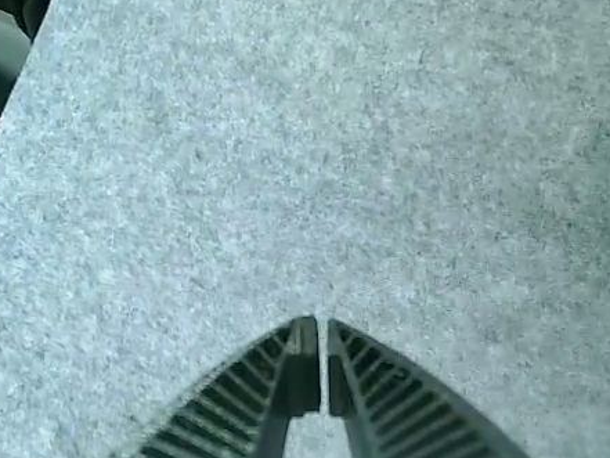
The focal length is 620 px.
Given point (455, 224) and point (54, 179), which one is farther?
point (54, 179)

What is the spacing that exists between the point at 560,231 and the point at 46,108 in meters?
0.299

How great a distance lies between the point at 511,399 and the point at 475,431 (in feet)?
0.672

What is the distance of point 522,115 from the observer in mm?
291

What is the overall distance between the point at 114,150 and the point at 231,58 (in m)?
0.086

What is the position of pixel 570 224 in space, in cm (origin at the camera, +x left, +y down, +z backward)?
(-12.2, -0.2, -28.0)

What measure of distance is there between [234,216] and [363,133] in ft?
0.268

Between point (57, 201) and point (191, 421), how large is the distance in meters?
0.304

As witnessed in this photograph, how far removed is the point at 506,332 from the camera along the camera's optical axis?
0.935 feet

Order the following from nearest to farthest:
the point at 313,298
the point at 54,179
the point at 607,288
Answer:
the point at 607,288, the point at 313,298, the point at 54,179

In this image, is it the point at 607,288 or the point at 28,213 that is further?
the point at 28,213

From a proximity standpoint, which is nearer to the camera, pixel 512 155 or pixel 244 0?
pixel 512 155

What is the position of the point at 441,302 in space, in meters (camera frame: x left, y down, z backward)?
(-0.066, 0.035, -0.296)

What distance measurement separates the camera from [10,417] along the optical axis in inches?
14.68

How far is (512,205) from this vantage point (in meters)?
0.289

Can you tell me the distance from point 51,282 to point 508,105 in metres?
0.270

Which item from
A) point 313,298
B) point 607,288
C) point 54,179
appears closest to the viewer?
point 607,288

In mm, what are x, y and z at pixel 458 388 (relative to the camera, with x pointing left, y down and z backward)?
(-72, 75, -290)

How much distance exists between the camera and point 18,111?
39.1cm

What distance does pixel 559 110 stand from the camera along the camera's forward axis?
0.938 ft

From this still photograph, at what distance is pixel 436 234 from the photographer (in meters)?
0.300

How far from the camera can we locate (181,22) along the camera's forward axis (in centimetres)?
35.9

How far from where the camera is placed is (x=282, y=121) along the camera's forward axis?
333mm
